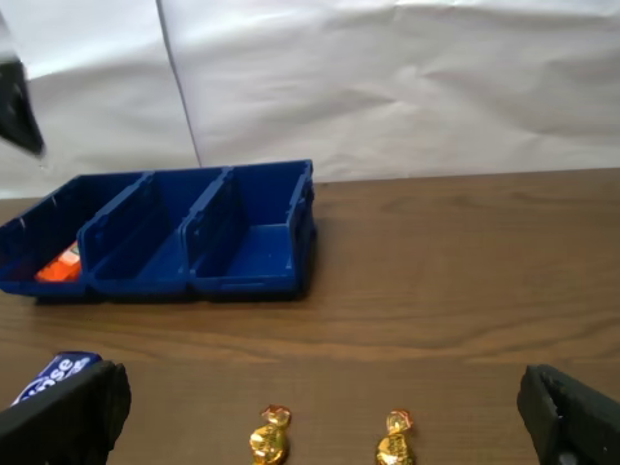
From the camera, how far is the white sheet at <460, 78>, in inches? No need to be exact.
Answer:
The camera is separated from the white sheet at <460, 78> by 20 inches.
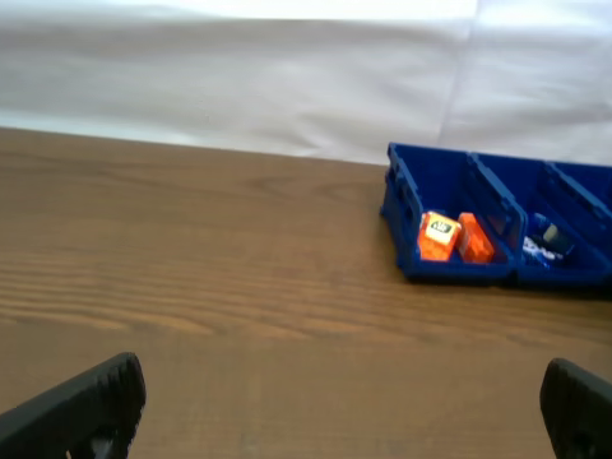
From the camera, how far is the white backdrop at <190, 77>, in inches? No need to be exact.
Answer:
The camera is separated from the white backdrop at <190, 77> by 22 inches.
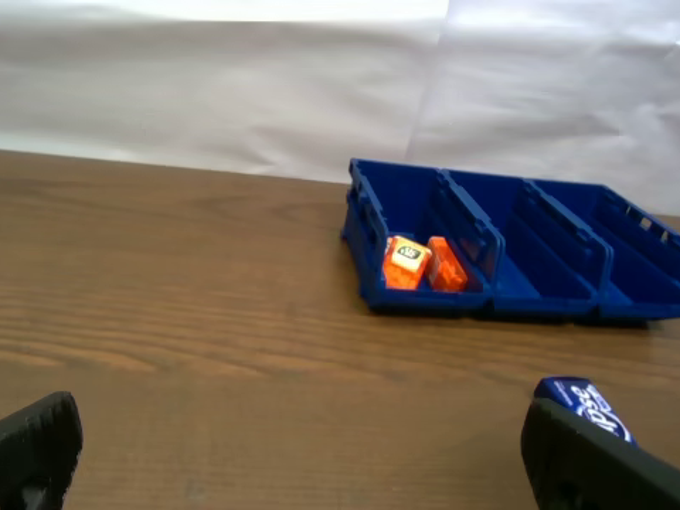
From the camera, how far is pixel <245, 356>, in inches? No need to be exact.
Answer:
The camera is separated from pixel <245, 356> by 13 inches.
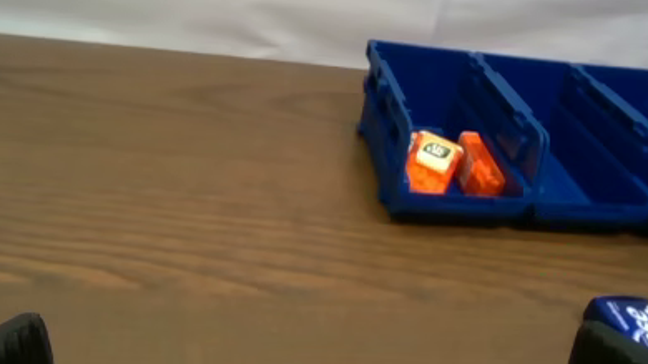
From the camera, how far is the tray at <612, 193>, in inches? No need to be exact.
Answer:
The camera is separated from the tray at <612, 193> by 17 inches.
